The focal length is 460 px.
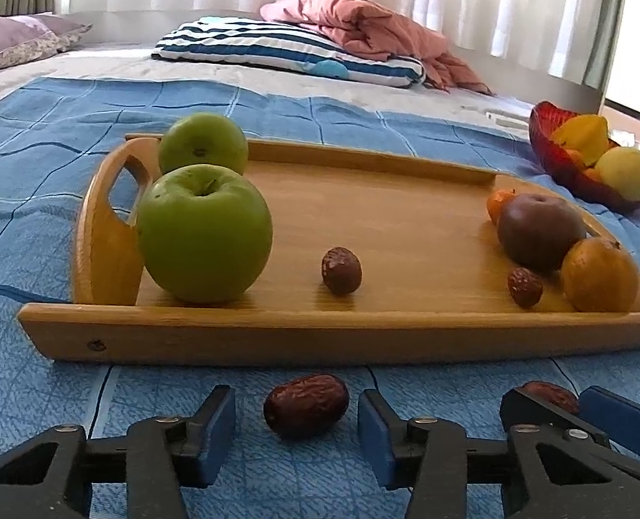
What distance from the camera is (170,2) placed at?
1433mm

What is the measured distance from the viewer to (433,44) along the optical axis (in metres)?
1.360

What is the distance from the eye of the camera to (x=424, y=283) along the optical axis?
0.257m

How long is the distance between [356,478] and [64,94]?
1.939 ft

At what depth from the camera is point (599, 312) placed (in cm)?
23.8

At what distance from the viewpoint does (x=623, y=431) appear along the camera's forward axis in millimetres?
144

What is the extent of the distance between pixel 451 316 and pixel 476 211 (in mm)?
206

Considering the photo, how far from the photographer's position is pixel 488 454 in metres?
0.090

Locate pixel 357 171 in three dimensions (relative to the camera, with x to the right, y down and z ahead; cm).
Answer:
(3.3, -7.8, 40.4)

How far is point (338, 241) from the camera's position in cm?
28.2

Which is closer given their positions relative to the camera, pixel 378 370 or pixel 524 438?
pixel 524 438

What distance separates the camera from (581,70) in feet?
5.390

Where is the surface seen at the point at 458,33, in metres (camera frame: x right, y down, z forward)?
(0.534, -0.870, 1.574)

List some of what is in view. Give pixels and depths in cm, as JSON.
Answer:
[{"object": "wooden tray", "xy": [351, 337], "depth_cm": 18.4}]

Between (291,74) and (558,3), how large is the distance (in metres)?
1.307

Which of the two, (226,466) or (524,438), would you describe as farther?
(226,466)

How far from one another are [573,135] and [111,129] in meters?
0.591

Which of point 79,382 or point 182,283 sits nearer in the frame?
point 79,382
